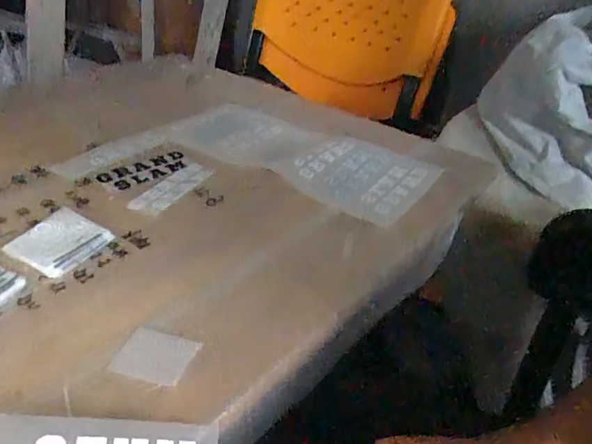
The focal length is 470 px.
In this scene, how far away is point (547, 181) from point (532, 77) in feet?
0.476

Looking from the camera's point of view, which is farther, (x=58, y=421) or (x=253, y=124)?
(x=253, y=124)

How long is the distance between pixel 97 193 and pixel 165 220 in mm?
73

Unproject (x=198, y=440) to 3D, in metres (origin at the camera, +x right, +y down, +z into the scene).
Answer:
(-0.049, 0.111, 0.239)

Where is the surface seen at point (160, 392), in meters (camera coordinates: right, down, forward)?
(-0.074, 0.094, 0.260)

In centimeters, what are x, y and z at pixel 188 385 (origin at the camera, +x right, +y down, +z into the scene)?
(-6.0, 9.1, 26.2)

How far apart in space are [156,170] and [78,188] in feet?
0.236

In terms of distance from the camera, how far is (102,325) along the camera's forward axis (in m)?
0.296

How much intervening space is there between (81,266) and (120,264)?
2.7 cm

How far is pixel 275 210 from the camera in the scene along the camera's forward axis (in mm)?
414

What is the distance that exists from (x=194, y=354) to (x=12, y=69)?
3.894 ft

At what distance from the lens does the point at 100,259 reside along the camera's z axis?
13.79 inches

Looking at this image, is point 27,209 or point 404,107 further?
point 404,107

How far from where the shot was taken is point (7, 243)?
355mm

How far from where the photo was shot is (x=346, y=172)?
0.465 m

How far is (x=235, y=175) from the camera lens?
44.6cm

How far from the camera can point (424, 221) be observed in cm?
40.8

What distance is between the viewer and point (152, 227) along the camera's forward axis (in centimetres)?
38.5

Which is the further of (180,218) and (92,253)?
(180,218)

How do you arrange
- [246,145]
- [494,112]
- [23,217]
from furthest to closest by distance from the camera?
[494,112] > [246,145] > [23,217]

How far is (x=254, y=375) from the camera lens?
0.899 feet

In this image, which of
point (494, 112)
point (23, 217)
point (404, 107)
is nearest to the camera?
point (23, 217)

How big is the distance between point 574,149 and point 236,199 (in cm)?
45.2
